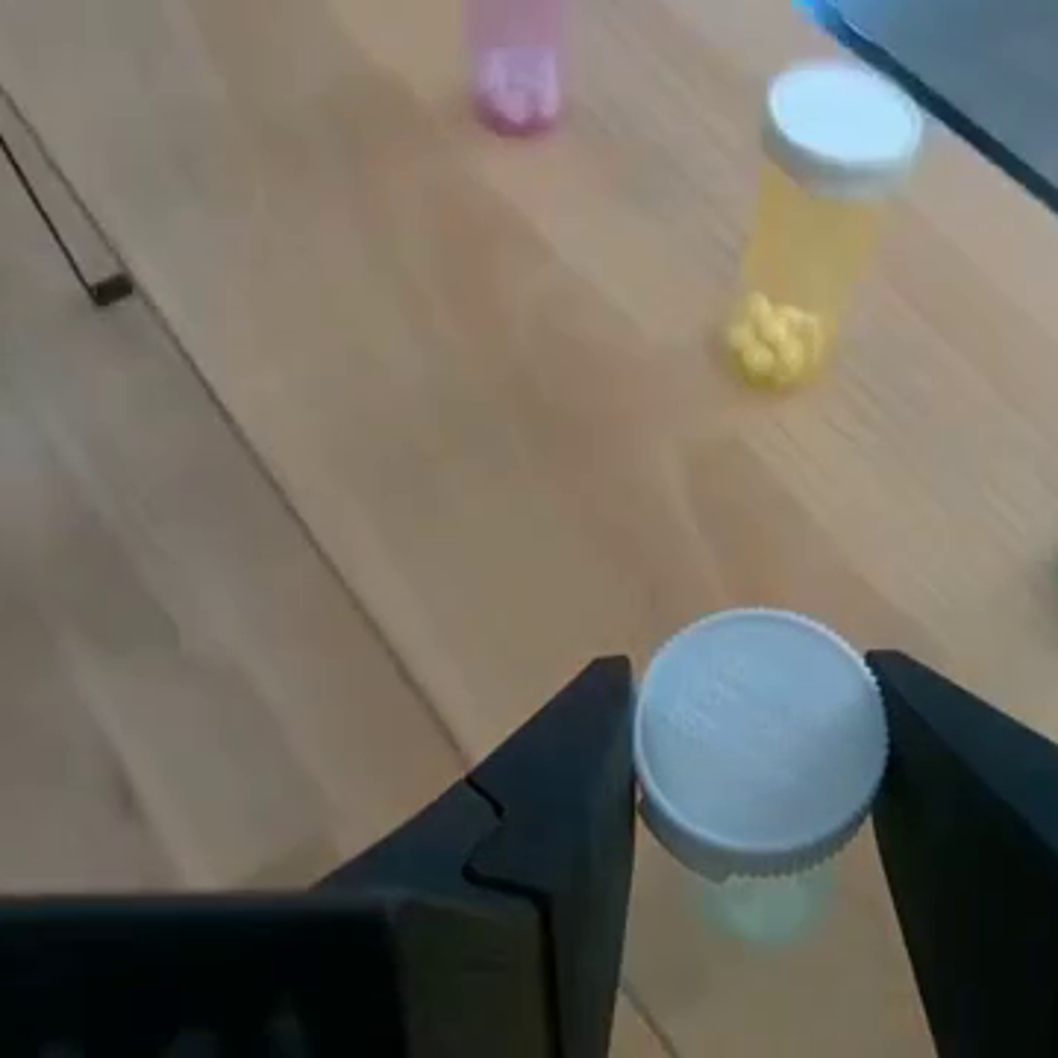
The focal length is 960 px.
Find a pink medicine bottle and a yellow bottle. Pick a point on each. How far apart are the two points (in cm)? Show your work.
Pink medicine bottle: pixel (495, 42), depth ≈ 21.9 cm
Yellow bottle: pixel (841, 133), depth ≈ 15.4 cm
Difference in the image plane ≈ 8.4 cm
Depth difference = 21.9 - 15.4 = 6.5 cm
Distance = sqrt(difference in the image plane^2 + depth difference^2) = sqrt(8.4^2 + 6.5^2) = 10.6 cm
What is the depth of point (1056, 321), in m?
0.22
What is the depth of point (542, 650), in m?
0.17
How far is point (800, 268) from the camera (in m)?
0.18
